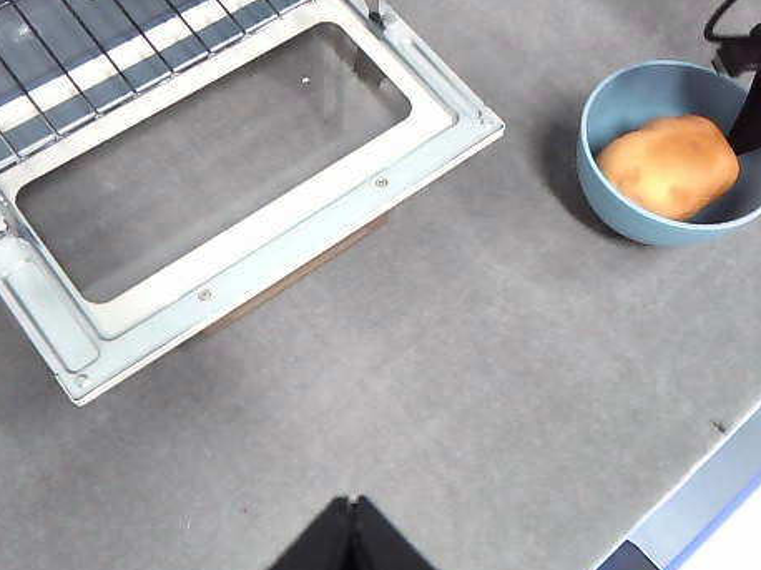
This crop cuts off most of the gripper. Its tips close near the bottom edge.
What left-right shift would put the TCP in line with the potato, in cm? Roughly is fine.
right 19 cm
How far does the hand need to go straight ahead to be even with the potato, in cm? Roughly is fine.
around 35 cm
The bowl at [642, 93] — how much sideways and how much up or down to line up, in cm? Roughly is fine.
right 18 cm, then up 7 cm
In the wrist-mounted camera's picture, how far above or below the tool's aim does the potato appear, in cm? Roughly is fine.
up 3 cm
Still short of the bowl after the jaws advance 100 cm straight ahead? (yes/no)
no
